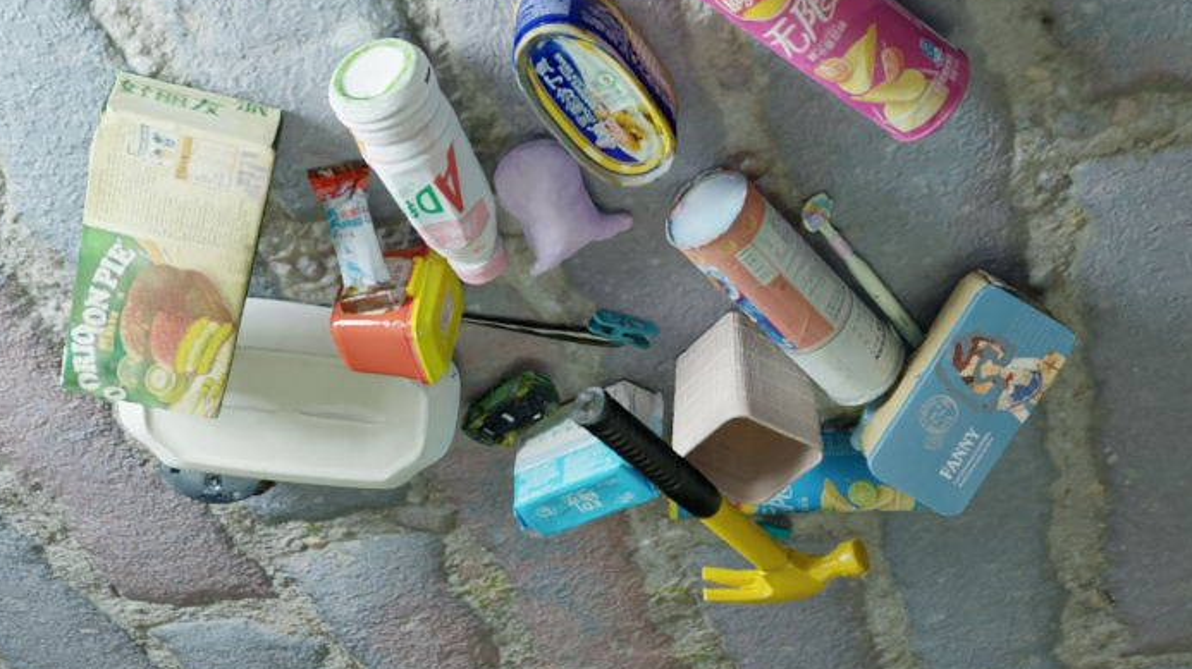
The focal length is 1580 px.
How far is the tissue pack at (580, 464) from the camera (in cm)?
128.6
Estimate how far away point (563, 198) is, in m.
1.081
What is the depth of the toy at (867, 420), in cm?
123.6
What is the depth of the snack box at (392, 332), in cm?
115.2
